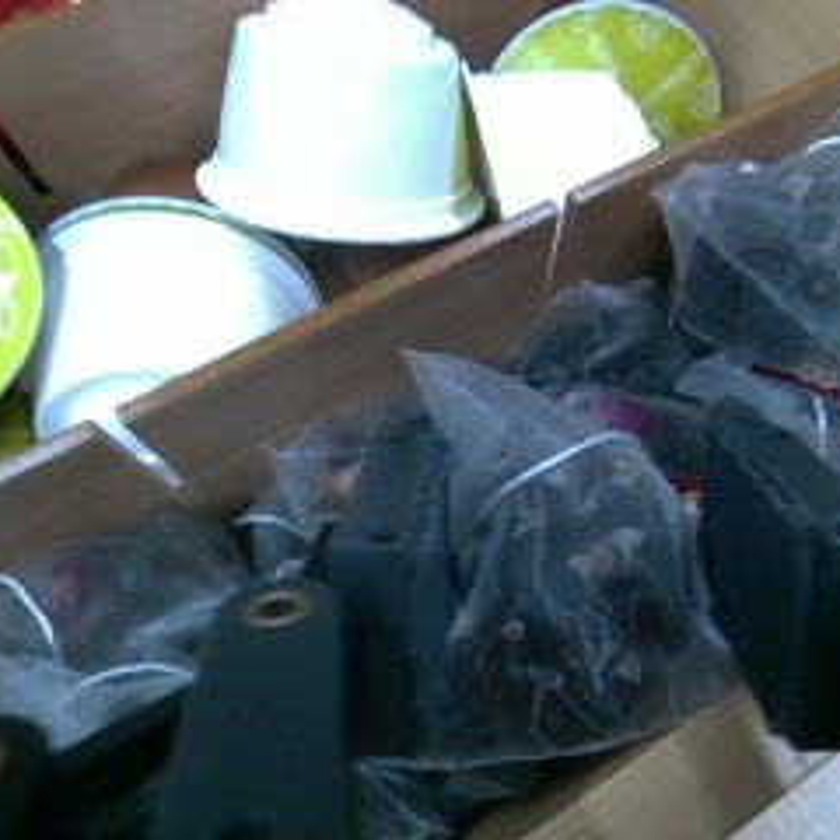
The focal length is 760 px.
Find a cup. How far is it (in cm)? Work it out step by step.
Pixel: (337, 166)
Endpoints: (222, 122), (463, 122)
Size in the image = 463 - 222 = 241 px
Physical size ≈ 4.1 cm
Depth = focal length × physical size / size in the image = 760 × 4.1 / 241 = 12.9 cm
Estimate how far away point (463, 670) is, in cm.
7.9
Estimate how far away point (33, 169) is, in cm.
13.6
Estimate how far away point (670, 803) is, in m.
0.08
